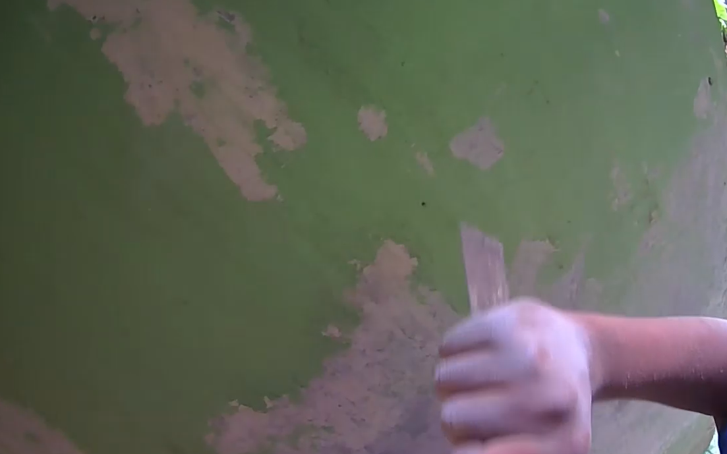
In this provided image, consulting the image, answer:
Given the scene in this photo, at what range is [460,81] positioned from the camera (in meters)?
0.251

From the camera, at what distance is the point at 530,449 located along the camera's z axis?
0.432ft

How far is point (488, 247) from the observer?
24.4 centimetres

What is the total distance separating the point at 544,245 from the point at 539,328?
17.2 cm

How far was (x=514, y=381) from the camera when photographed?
0.150m

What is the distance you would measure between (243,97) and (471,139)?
0.497 ft

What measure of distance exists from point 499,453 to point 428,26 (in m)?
0.240

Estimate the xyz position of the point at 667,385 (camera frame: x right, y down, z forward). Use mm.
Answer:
(190, 96, 188)

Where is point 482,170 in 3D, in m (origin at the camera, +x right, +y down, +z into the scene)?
(0.083, -0.042, 0.279)

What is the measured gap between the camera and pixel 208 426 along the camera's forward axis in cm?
27.8

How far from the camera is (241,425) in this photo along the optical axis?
28.9 centimetres

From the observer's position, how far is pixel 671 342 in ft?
0.635

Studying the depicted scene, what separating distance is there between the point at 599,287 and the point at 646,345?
0.188 meters

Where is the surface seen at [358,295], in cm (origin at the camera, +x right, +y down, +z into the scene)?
(-0.4, 4.8, 28.5)

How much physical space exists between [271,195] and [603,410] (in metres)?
0.558

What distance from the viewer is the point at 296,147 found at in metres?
0.236

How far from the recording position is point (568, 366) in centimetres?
15.2
